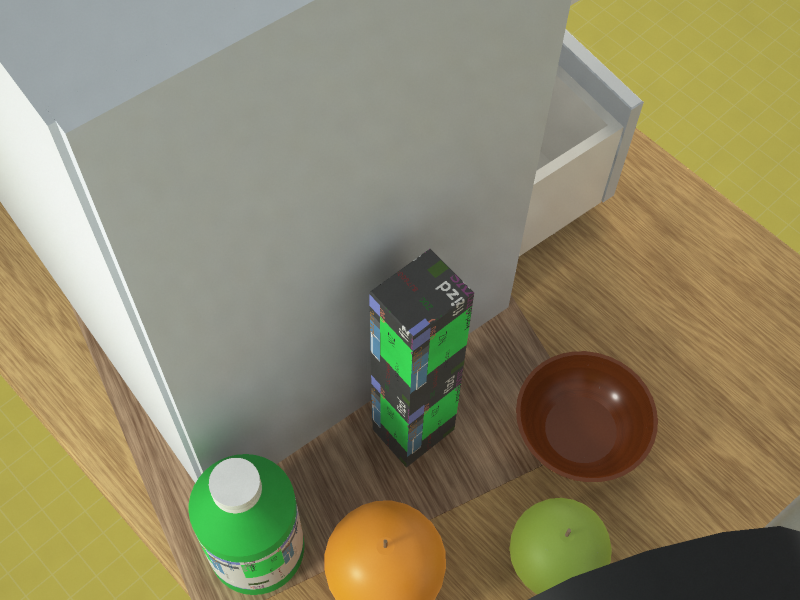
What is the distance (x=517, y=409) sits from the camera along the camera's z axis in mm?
796

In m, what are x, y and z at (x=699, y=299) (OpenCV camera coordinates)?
(0.235, 0.000, 0.878)

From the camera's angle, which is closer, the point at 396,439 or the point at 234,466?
the point at 234,466

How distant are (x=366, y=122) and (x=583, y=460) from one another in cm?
36.4

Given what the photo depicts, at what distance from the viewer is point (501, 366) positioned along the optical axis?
846 mm

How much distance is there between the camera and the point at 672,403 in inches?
32.87

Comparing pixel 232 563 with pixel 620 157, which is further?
pixel 620 157

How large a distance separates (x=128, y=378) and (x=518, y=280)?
0.31 meters

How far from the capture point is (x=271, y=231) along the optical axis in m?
0.56

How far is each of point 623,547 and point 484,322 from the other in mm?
197

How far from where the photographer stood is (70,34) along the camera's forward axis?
439 mm

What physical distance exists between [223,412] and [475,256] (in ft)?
0.65

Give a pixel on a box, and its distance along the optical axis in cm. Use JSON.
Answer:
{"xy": [418, 354], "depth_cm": 65.0}

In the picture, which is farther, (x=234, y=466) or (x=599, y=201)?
(x=599, y=201)

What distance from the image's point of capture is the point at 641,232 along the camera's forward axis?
90.7cm

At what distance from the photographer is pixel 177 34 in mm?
440

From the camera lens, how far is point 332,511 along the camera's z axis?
79.0cm

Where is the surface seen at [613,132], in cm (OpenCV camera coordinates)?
(15.5, -12.1, 81.2)

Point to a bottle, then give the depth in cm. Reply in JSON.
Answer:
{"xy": [248, 523], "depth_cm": 67.1}
